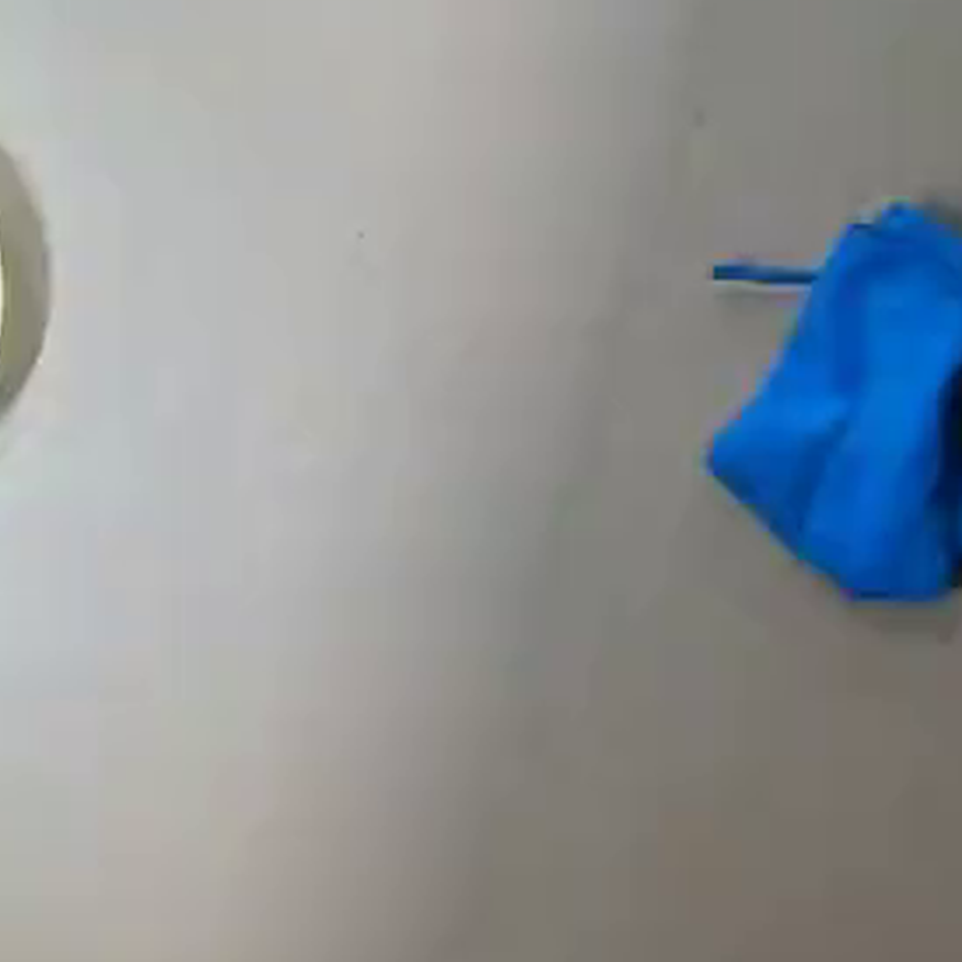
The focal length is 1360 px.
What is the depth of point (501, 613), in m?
0.627
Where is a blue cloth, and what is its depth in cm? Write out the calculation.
Location: (862, 449)
Edge pixels: (847, 229), (875, 595)
Span in pixels = sqrt((875 - 847)^2 + (595 - 229)^2) = 367 px
Physical span ≈ 15.4 cm
Depth = focal length * physical span / span in pixels = 1360 * 15.4 / 367 = 57.1 cm
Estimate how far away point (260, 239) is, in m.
0.603
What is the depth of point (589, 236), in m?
0.592
